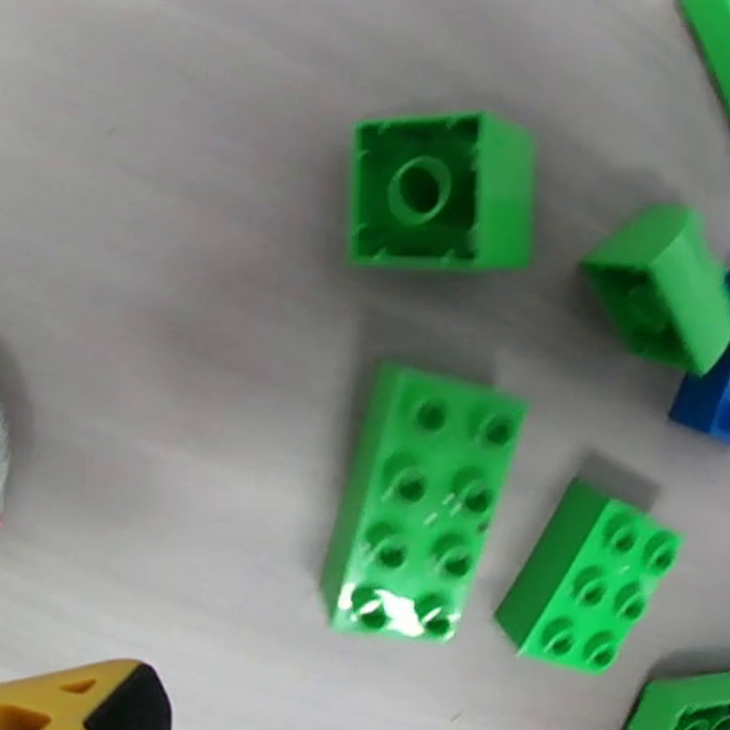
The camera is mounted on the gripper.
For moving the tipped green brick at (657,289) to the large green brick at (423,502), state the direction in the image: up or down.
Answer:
Down.
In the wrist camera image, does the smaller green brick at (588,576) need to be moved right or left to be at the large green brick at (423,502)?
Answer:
Left.
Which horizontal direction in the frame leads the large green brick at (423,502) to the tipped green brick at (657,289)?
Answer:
Right.
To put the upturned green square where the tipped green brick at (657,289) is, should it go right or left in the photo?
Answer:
Right.
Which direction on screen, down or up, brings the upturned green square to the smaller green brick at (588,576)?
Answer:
Down.
